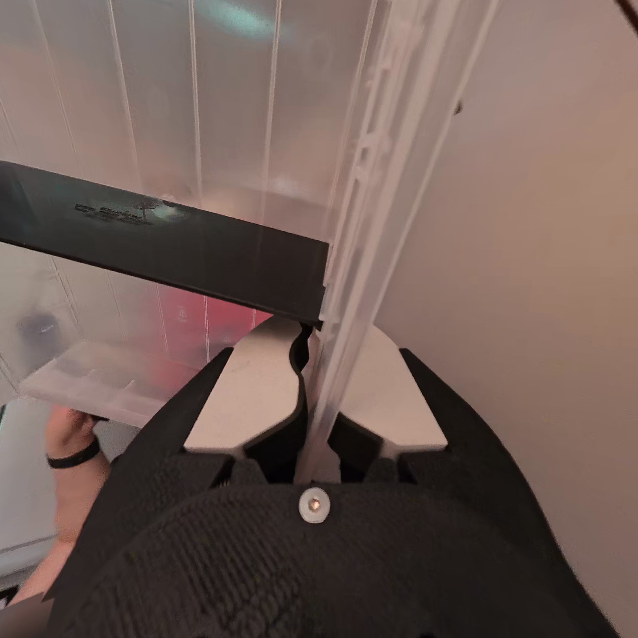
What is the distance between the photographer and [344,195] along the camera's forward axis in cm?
13.5

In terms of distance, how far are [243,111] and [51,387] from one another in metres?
0.21

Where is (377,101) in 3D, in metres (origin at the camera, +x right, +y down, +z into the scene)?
(0.020, -0.075, 0.092)

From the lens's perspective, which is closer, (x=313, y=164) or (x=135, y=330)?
(x=313, y=164)

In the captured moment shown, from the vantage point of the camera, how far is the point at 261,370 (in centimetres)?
8.7

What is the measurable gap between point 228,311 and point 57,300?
12.2cm

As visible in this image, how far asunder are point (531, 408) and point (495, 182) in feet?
0.68

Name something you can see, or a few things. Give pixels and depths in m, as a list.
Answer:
- black strip (172, 248): 0.099 m
- translucent plastic box (241, 138): 0.120 m

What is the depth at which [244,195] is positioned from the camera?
0.13 metres

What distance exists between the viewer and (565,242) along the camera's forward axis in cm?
21.8

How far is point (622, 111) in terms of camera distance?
0.699 feet

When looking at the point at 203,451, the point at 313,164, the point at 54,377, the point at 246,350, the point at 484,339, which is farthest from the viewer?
the point at 484,339

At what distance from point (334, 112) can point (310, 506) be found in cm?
13.5

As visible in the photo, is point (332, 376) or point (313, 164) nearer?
point (332, 376)

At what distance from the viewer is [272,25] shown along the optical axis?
98 millimetres

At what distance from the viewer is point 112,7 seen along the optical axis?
0.10 metres

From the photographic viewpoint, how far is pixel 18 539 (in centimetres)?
200.1

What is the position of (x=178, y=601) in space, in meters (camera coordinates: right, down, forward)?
(-0.021, 0.042, 0.039)
